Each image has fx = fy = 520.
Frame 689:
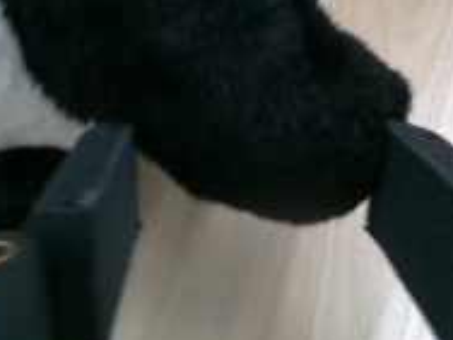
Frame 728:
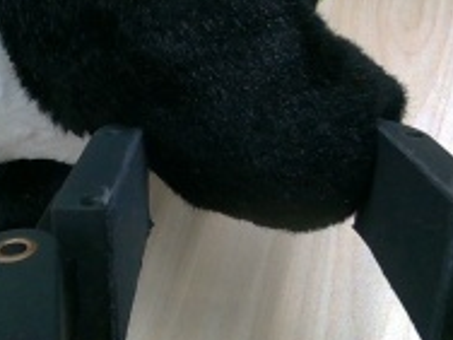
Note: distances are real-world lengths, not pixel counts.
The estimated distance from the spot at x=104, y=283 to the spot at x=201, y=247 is 12.1 cm.
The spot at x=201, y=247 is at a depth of 19.1 cm.
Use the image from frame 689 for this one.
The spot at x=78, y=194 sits 7.2 cm from the camera.
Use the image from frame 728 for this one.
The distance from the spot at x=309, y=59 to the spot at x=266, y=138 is 1.5 cm.
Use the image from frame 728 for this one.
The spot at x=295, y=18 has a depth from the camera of 8.3 cm.
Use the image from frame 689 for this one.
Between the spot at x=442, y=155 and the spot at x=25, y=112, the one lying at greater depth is the spot at x=25, y=112.
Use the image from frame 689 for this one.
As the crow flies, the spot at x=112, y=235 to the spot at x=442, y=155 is 5.4 cm.
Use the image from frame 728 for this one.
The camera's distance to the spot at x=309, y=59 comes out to 8.3 cm.
